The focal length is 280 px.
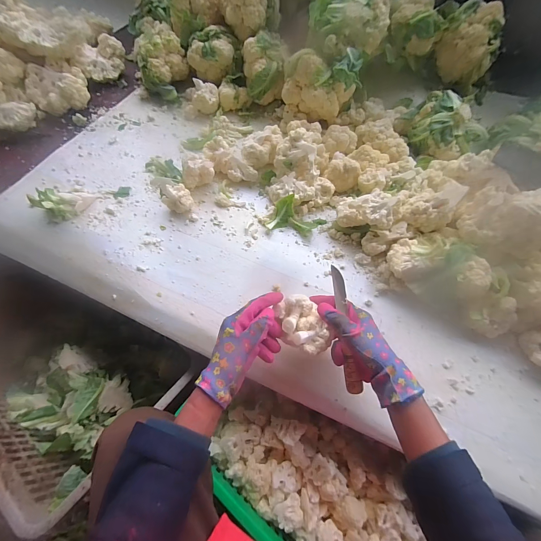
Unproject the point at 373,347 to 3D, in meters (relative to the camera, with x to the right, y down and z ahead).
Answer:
(0.136, 0.102, 0.372)

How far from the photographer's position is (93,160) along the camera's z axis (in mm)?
691

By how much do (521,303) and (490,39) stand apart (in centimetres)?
64.8

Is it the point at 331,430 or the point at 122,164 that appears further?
the point at 122,164

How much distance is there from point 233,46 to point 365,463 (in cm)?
102.1

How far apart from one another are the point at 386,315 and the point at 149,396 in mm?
532

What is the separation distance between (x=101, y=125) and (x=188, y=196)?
1.224 feet

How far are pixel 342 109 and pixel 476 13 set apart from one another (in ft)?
1.183

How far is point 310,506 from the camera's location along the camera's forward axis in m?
0.463

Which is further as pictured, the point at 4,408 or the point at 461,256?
the point at 4,408

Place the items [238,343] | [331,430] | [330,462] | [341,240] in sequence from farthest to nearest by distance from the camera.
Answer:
[341,240]
[331,430]
[330,462]
[238,343]

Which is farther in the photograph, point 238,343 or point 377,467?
point 377,467

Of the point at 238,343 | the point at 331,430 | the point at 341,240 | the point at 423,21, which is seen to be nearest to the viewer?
the point at 238,343

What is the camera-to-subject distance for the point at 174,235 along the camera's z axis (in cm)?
59.3

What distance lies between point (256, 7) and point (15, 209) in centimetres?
72.9

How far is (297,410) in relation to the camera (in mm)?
530

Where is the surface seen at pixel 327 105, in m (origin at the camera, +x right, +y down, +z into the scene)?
(0.141, -0.406, 0.694)

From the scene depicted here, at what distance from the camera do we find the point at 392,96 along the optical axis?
78.9cm

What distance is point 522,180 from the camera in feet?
1.743

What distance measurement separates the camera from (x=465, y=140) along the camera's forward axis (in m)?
0.656

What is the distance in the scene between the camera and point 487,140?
0.686 m

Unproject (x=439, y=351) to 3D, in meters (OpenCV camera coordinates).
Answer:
(0.297, 0.143, 0.497)

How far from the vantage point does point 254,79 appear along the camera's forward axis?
2.385ft
